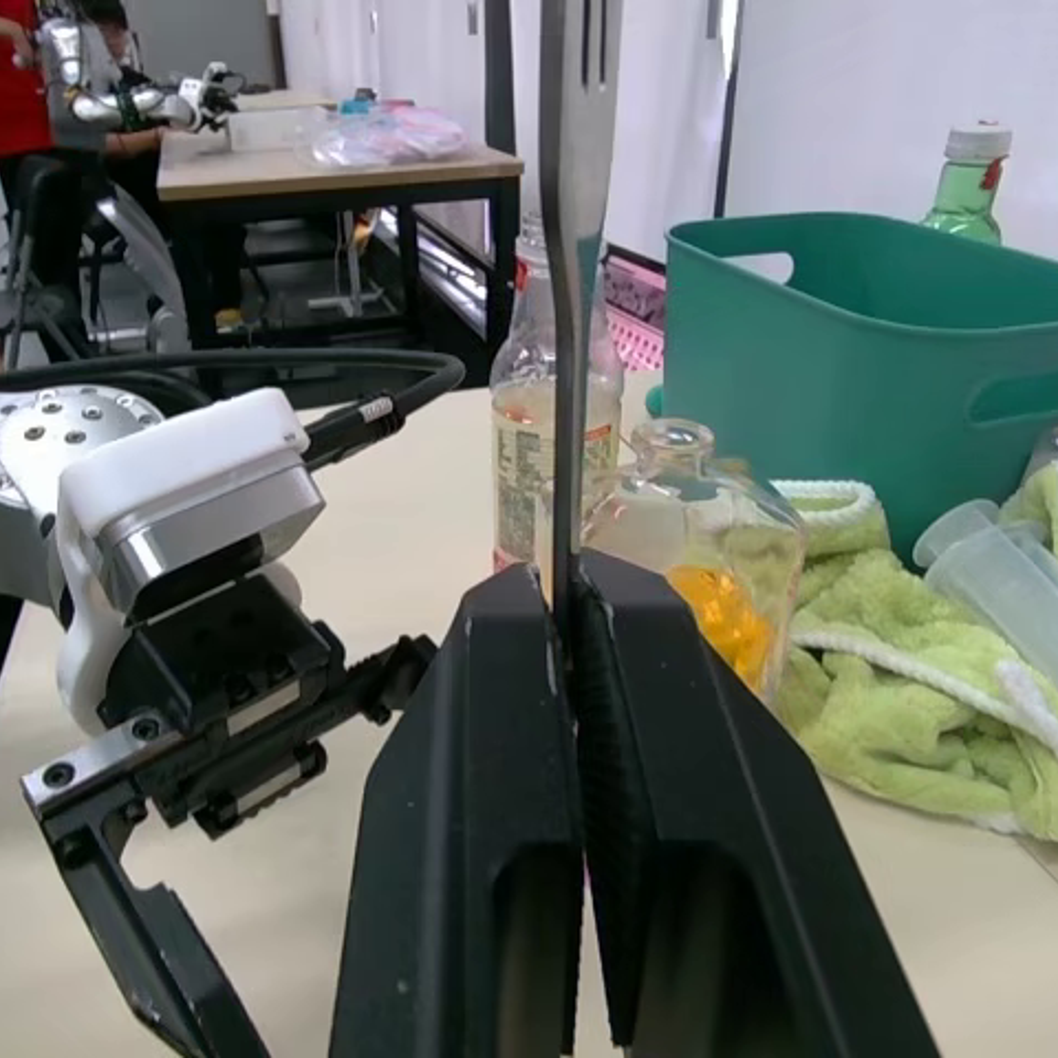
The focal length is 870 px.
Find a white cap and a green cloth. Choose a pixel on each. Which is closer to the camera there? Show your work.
White cap: pixel (981, 142), depth ≈ 59.3 cm
Green cloth: pixel (878, 728), depth ≈ 33.8 cm
Comparison: 33.8 < 59.3
Answer: green cloth
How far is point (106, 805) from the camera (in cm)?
17.8
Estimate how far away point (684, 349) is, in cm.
55.0
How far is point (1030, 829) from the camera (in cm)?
31.4
